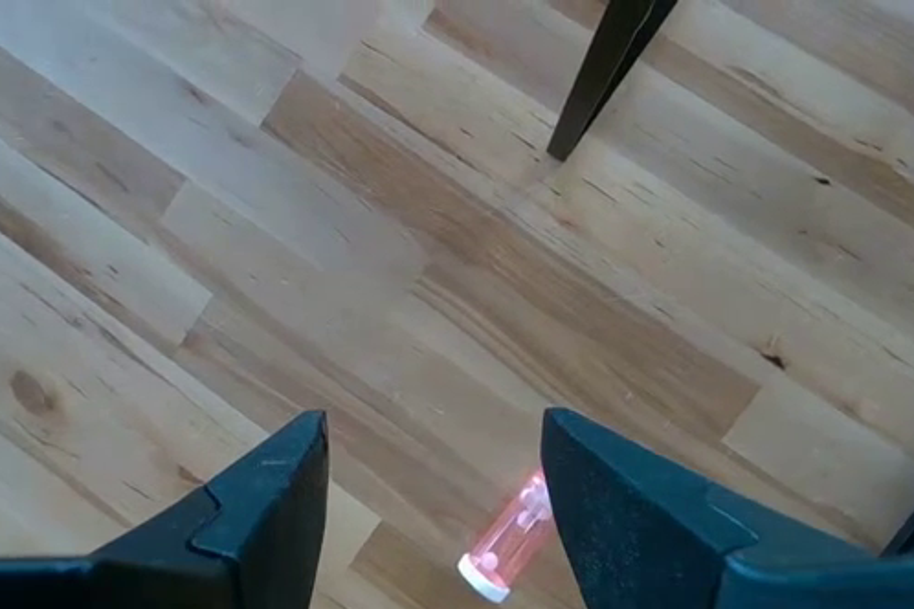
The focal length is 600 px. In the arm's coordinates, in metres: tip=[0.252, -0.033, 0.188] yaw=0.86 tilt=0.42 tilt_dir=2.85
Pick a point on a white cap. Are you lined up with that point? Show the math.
White cap: at (496, 593)
Spot straight below the gripper: (479, 373)
Gap right in the image ≈ 0.008 m
Gap up in the image ≈ -0.107 m
Image right, in the arm's axes = (cos(yaw), sin(yaw)) = (cos(0.86), sin(0.86)) = (0.652, 0.758)
Image up, in the arm's axes = (-sin(yaw), cos(yaw)) = (-0.758, 0.652)
Move = gap right · image right + gap up · image up = 0.008 · (0.652, 0.758) + (-0.107) · (-0.758, 0.652) = (0.086, -0.064) m
Target = tip + move = (0.252, -0.033) + (0.086, -0.064) = (0.338, -0.097) m
Length of the move = √(0.086² + (-0.064)²) = 0.107 m
Lined up (within 0.02 m)? 0.107 ≥ 0.02, so no
